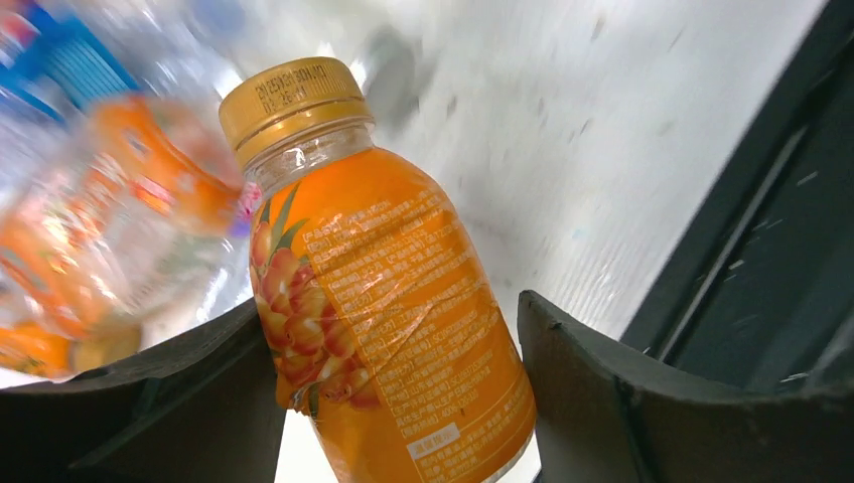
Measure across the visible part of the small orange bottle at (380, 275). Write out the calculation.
Actual size ~ 5.4 cm
Edges: (262, 322), (469, 240)
Size in pixels = sqrt((469 - 262)**2 + (322 - 240)**2) = 223 px
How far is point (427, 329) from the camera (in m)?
0.098
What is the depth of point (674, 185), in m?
0.247
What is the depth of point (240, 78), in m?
0.305
